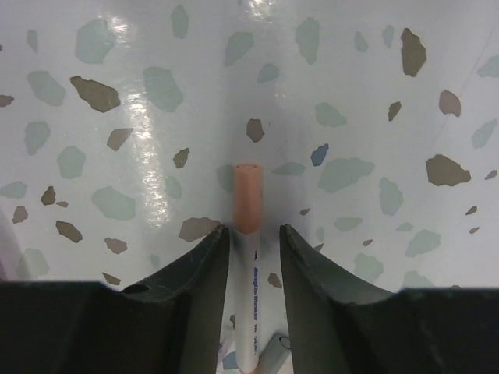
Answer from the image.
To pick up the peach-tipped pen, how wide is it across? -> 1.3 cm.
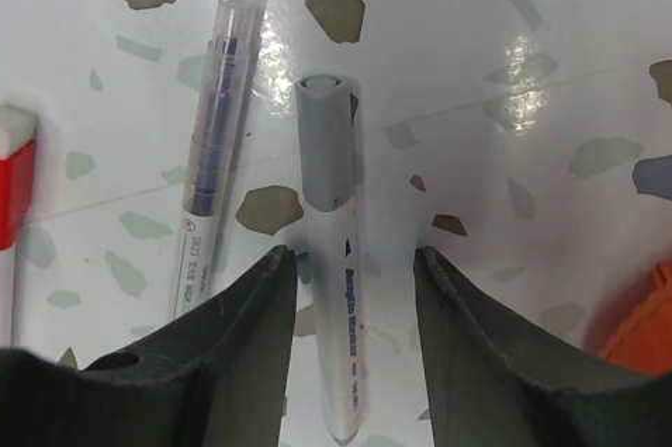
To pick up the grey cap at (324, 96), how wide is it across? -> 1.3 cm.
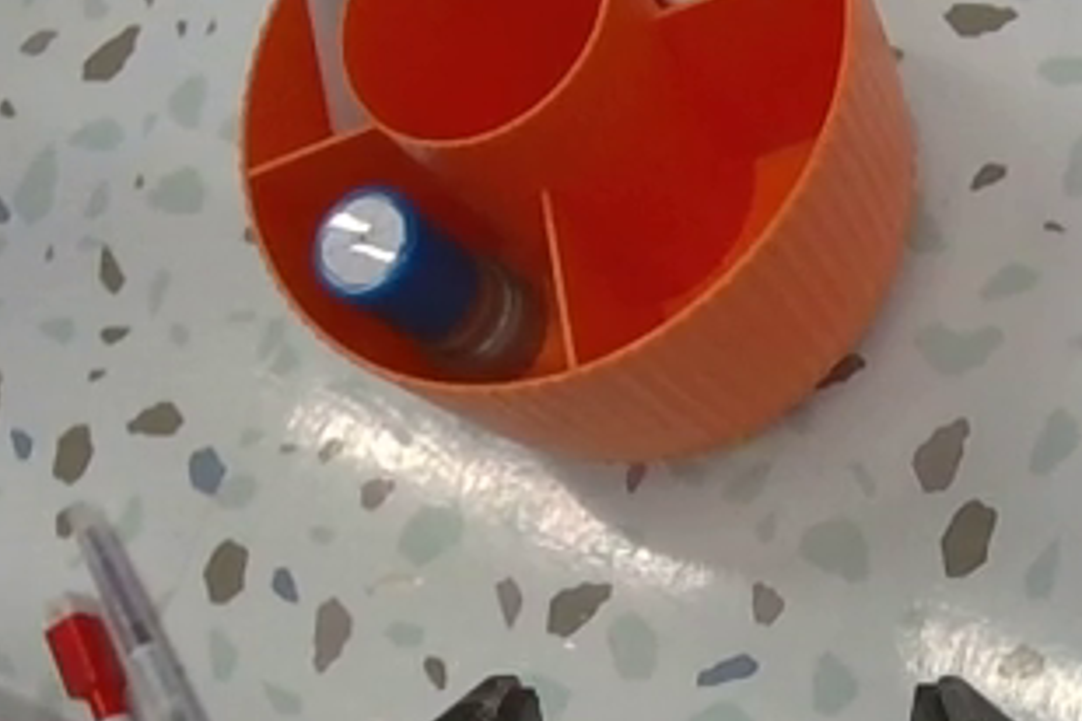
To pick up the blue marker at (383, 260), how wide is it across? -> 2.4 cm.
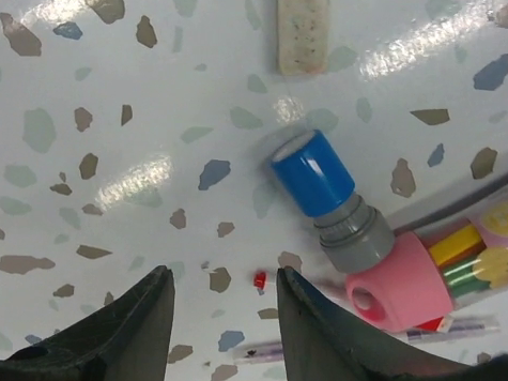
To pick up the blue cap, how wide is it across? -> 2.6 cm.
